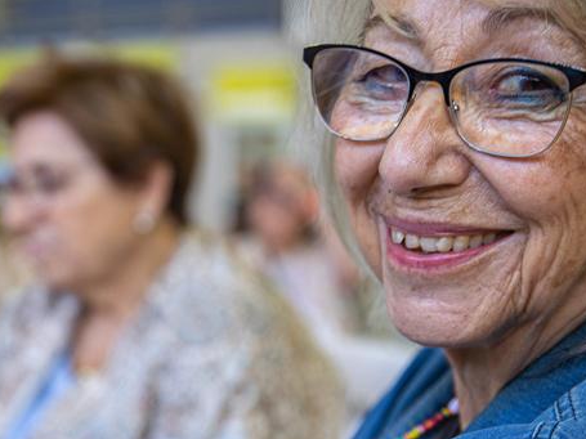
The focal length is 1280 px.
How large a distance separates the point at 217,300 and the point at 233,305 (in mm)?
34

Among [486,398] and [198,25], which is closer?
[486,398]

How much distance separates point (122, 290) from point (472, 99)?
53.2 inches

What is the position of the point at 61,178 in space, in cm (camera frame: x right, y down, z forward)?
(-41, -7, 224)

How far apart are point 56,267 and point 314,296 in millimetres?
4058

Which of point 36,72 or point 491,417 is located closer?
point 491,417

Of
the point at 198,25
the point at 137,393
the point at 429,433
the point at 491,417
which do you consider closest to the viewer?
the point at 491,417

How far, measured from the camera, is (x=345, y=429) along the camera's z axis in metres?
2.30

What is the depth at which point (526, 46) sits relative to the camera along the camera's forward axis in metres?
0.99

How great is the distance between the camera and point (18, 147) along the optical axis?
228 centimetres

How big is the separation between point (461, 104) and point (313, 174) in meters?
0.33

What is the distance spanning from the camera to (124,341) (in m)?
2.10

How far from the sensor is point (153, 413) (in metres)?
2.01

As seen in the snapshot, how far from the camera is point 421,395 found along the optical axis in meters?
1.22

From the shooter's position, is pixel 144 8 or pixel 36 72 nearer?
pixel 36 72

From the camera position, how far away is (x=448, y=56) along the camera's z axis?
1.01 metres

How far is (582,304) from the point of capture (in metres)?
1.03

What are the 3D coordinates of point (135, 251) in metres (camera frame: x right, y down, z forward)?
(-0.28, 0.06, 2.26)

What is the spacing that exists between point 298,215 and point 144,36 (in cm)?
669

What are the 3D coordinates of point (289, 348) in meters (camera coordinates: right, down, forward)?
(-0.01, 0.21, 2.07)

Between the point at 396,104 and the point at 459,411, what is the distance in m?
0.28

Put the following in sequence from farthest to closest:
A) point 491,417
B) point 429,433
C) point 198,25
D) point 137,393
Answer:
point 198,25
point 137,393
point 429,433
point 491,417

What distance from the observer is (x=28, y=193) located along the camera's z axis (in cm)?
227
